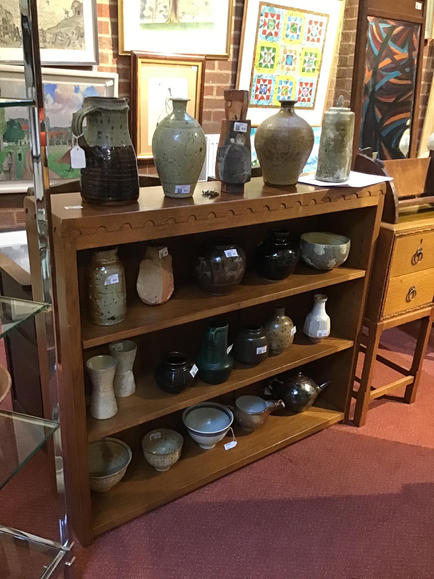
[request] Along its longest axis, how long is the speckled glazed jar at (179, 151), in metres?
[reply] About 0.26 m.
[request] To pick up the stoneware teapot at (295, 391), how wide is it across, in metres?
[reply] Looks like 0.18 m.
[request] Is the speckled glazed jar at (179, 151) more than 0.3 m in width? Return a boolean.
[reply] false
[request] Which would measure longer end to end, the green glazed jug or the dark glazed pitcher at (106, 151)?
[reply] That's the dark glazed pitcher.
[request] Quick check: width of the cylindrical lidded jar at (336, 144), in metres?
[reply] The cylindrical lidded jar at (336, 144): about 0.10 m.
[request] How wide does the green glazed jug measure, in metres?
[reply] 0.10 m
